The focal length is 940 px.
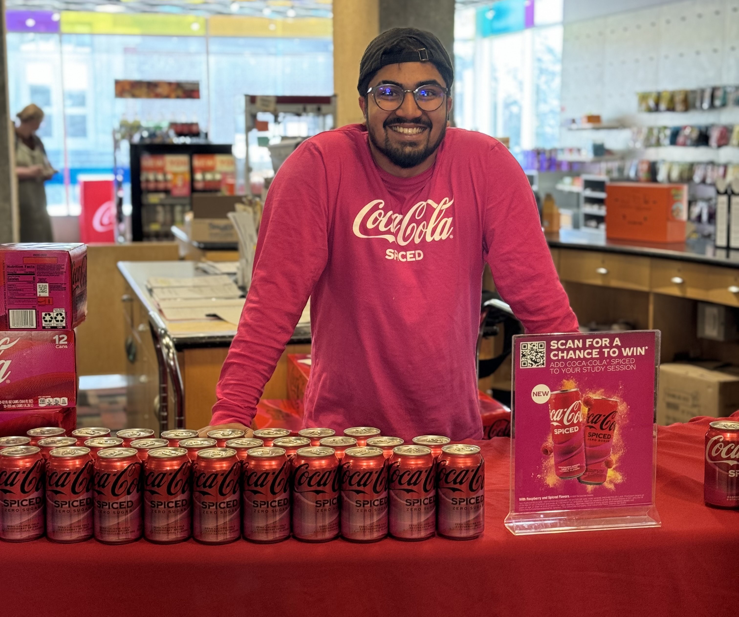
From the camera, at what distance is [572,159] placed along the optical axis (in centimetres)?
1205

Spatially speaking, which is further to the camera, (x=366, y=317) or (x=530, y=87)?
(x=530, y=87)

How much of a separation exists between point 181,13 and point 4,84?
11456 millimetres

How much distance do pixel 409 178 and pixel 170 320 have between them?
1869mm

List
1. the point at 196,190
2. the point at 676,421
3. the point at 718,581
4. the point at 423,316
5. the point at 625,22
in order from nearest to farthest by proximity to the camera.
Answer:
the point at 718,581
the point at 423,316
the point at 676,421
the point at 196,190
the point at 625,22

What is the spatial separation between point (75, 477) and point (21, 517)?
0.11 meters

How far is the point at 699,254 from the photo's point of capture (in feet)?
17.1

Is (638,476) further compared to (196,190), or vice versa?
(196,190)

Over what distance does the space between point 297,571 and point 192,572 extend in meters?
0.16

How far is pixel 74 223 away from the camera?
1152cm

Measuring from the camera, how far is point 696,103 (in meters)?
9.98

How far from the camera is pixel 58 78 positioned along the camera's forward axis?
15.9 metres

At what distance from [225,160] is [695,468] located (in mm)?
8007

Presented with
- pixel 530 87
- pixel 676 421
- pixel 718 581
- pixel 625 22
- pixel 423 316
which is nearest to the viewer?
pixel 718 581

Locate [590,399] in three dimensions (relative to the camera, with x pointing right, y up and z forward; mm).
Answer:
(364, -150, 1558)

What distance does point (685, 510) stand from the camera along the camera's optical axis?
1.65 meters

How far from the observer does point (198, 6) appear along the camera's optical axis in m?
15.4

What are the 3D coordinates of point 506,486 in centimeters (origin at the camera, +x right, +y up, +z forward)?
(25, -33, 173)

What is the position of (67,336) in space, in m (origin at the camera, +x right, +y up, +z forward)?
(-0.61, -0.06, 1.90)

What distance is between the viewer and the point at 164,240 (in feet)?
30.3

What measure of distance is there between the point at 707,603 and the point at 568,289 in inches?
203

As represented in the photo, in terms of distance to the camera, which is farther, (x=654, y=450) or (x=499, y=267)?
(x=499, y=267)

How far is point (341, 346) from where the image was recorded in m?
2.06
